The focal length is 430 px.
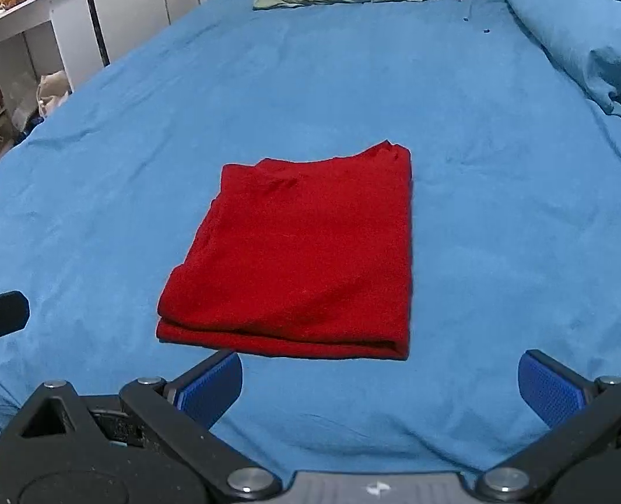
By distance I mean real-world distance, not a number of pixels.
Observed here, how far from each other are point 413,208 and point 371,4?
1186 millimetres

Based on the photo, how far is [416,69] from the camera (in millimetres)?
847

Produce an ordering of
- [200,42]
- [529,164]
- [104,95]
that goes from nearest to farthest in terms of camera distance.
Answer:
[529,164] < [104,95] < [200,42]

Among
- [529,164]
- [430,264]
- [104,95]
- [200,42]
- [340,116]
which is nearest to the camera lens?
[430,264]

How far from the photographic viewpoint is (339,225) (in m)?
0.439

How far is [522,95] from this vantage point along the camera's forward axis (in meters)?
0.699

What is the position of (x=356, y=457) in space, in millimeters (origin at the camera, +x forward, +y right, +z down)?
(288, 29, 149)

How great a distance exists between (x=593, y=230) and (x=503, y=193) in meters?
0.123

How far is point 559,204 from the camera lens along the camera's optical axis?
1.545 ft

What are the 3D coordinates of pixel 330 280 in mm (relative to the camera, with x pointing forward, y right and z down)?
(386, 18, 25)

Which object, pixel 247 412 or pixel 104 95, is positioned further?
pixel 104 95

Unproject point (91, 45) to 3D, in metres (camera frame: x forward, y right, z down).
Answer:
(1.261, -0.794, -0.714)

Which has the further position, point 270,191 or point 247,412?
point 270,191

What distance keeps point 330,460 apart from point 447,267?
224mm

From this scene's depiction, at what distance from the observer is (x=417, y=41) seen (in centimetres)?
99.4

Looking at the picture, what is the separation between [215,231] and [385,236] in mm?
175

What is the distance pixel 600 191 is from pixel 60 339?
68.2cm

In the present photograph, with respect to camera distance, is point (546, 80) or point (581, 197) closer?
point (581, 197)

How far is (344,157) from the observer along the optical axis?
57.3cm

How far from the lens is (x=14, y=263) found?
1.702ft

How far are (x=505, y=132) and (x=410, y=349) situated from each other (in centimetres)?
43.6

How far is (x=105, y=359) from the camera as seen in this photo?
0.385 metres

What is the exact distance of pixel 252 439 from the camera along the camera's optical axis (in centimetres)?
30.8
